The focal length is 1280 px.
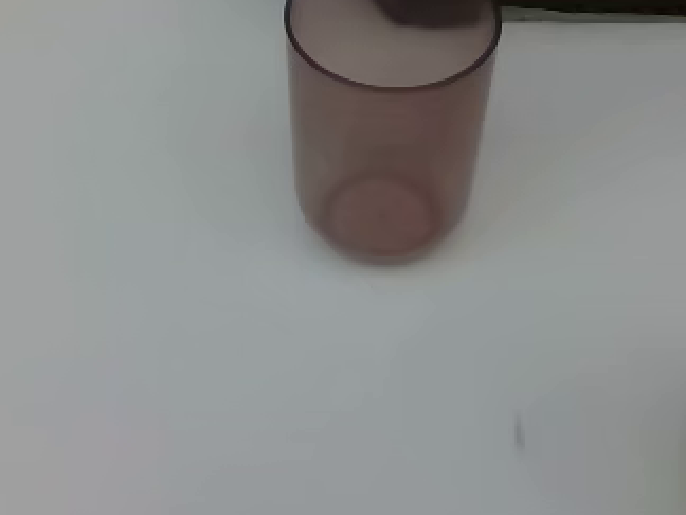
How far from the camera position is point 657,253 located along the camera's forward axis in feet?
1.548

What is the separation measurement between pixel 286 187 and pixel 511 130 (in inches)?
3.67

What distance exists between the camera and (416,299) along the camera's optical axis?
18.01 inches

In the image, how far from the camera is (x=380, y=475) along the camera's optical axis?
1.366 ft

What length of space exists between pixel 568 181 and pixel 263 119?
12.2 cm

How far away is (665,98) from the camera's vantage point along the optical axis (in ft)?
1.701

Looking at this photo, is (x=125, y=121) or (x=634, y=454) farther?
(x=125, y=121)

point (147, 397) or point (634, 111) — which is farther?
point (634, 111)

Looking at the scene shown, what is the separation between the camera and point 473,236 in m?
0.475

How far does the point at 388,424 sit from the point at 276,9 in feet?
0.675

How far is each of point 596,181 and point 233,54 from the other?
15.7 centimetres

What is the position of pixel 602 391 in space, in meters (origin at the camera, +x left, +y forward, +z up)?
(-0.087, 0.436, -0.045)

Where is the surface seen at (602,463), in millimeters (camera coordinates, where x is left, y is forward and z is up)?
(-83, 421, -66)

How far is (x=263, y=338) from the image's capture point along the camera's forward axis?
1.467 ft

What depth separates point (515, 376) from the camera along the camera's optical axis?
0.439 metres

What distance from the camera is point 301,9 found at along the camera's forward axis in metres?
0.414

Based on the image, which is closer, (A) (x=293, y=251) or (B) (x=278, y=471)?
(B) (x=278, y=471)
